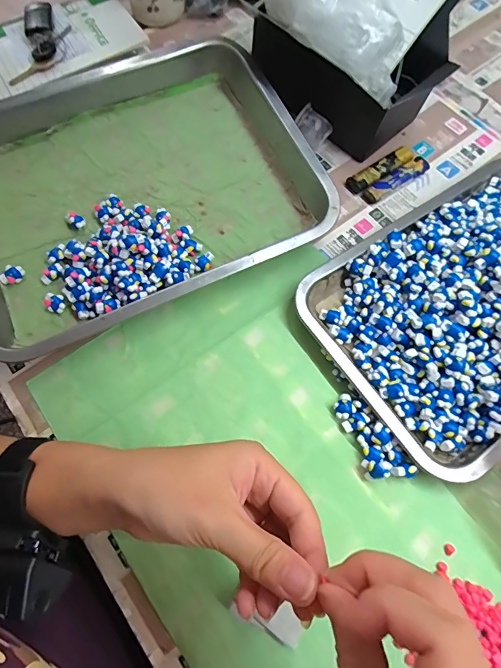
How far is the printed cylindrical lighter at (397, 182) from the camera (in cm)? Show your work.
Opposite edges: (363, 200), (427, 161)
True size ~ 7.9 cm
Apparent size = sqrt((427 - 363)**2 + (200 - 161)**2) = 75 px
Focal length ~ 390 px
Depth = focal length * true size / apparent size = 390 * 7.9 / 75 = 41.1 cm
